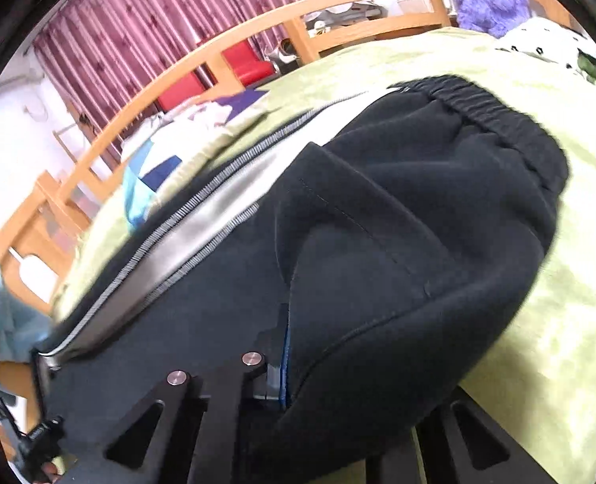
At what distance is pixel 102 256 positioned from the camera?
448 mm

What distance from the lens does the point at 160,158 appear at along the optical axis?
347 millimetres

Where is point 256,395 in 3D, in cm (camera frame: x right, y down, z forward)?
(-1.3, 4.4, 6.0)

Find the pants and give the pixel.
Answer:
[402, 237]

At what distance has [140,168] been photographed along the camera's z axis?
0.348 m

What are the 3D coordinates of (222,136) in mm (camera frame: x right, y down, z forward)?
(-135, -188, 391)

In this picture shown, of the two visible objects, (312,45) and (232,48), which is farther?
(232,48)

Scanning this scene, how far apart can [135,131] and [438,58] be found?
1.939m

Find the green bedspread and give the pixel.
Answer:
[541, 296]

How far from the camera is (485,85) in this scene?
0.720 feet

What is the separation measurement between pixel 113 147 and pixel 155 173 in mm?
2151

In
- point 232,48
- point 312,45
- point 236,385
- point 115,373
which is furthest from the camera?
point 232,48

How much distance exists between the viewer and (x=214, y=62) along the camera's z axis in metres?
0.578

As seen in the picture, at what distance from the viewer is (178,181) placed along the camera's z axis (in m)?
0.358

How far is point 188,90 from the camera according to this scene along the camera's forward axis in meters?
1.475

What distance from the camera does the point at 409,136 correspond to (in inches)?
5.41

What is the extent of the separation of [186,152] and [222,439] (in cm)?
40.9

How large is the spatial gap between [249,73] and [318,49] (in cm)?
84.0

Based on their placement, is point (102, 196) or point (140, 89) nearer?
point (102, 196)
